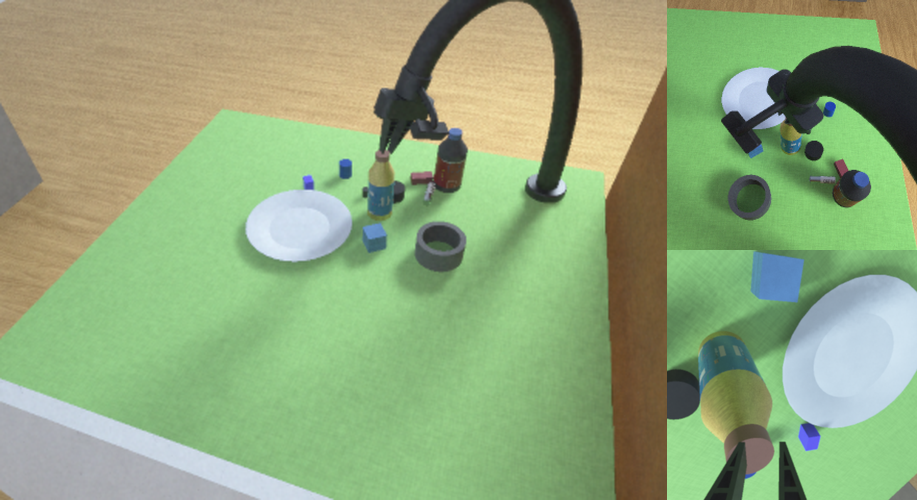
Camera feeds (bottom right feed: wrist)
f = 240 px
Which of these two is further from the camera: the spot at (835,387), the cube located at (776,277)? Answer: The spot at (835,387)
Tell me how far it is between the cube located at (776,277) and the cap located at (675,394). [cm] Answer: 15.9cm
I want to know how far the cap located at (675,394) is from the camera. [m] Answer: 0.253m
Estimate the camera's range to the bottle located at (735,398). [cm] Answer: 16.5cm
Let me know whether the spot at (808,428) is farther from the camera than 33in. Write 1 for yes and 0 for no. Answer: 0
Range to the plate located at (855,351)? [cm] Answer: 34.1cm
